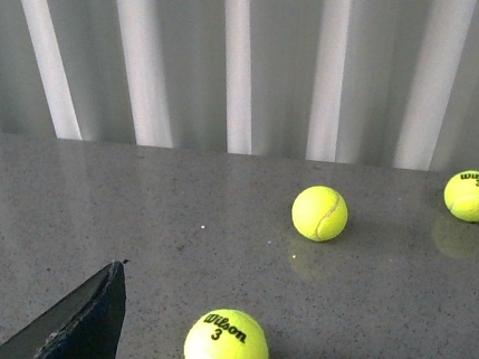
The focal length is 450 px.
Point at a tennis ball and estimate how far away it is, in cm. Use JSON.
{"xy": [224, 346], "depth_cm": 34.1}
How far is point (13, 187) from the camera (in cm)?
62.7
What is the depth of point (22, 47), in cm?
70.8
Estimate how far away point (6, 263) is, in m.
0.493
